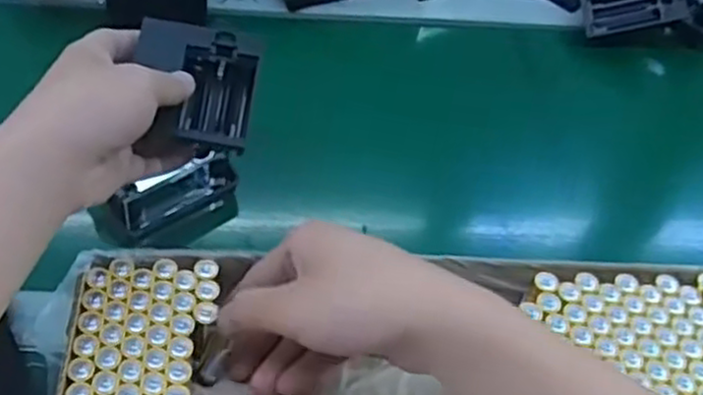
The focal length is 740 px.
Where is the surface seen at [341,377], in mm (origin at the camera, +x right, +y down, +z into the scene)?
(-7, 108, 437)

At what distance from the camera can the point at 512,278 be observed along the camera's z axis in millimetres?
449

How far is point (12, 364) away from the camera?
397mm

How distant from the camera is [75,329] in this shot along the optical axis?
37.8cm

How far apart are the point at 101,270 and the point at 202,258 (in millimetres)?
57

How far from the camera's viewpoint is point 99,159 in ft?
1.225

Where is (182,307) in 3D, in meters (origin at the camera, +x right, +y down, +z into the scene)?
(-0.094, 0.061, 0.399)

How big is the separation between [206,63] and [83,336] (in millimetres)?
189

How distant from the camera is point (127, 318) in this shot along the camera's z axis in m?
0.390

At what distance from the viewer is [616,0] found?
701mm

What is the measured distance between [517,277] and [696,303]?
10.3cm

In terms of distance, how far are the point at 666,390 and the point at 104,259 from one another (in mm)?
315

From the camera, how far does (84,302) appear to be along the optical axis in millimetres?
390

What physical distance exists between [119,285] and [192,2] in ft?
1.047

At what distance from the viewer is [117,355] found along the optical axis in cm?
37.5

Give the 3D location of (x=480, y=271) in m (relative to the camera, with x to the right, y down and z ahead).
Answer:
(0.075, 0.044, 0.446)

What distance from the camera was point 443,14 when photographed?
70.9 centimetres

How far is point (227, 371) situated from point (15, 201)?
0.517 feet
